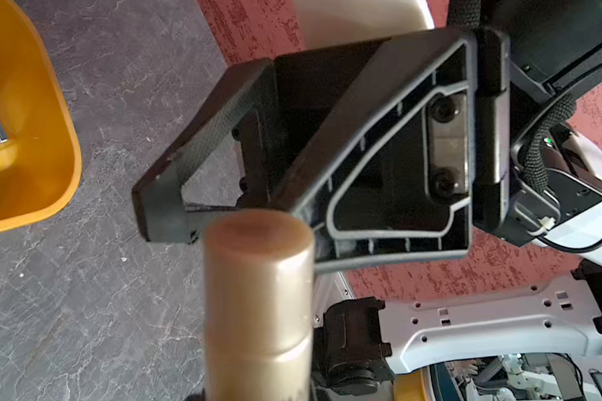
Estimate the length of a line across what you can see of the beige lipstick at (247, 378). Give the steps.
Real span ≈ 1.8 cm
Edges: (205, 378), (310, 378)
Span in the image = 310 − 205 = 105 px
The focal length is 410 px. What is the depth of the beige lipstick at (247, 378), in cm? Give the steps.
Distance from the camera = focal length × real span / span in the image = 410 × 1.8 / 105 = 7.0 cm
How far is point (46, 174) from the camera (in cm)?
30.3
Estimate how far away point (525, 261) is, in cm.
70.8
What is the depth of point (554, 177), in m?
0.228
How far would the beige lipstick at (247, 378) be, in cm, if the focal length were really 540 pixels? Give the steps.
Distance from the camera = focal length × real span / span in the image = 540 × 1.8 / 105 = 9.3 cm
